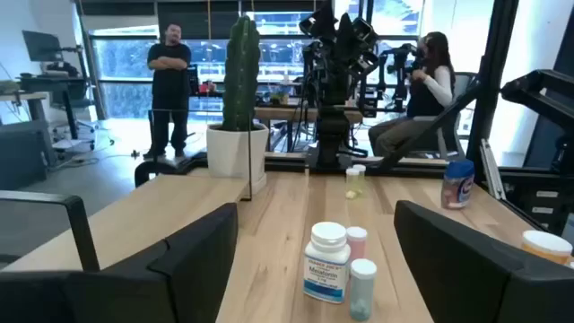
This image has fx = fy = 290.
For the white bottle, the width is 48 mm.
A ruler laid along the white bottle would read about 89 mm.
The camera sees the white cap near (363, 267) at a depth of 297 mm.
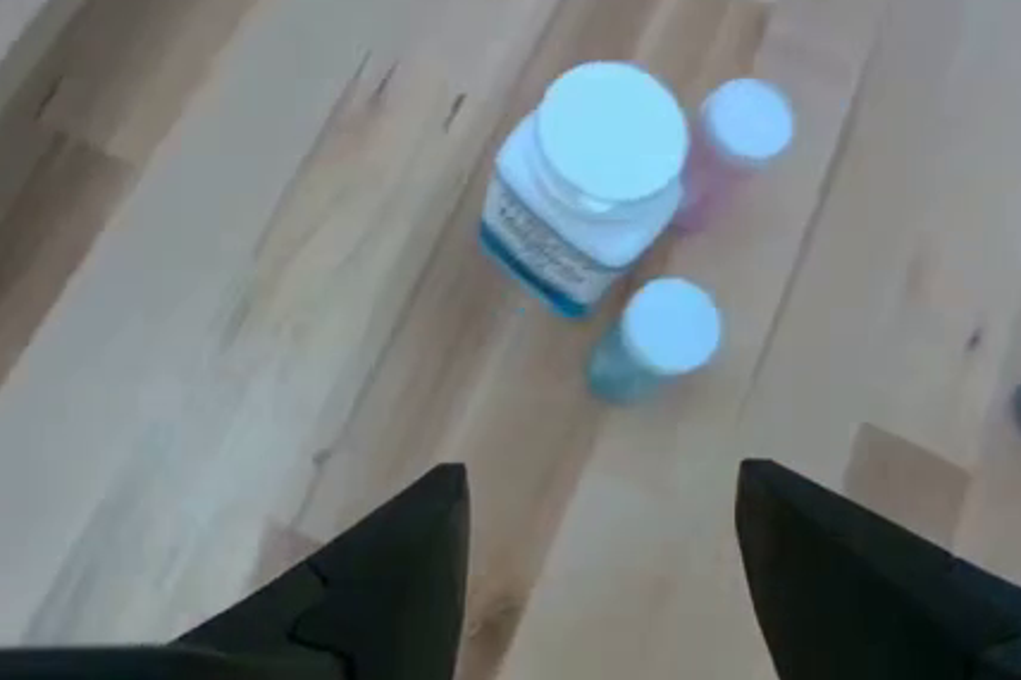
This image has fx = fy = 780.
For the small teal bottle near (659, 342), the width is 22 mm.
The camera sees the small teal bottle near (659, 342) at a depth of 207 mm.
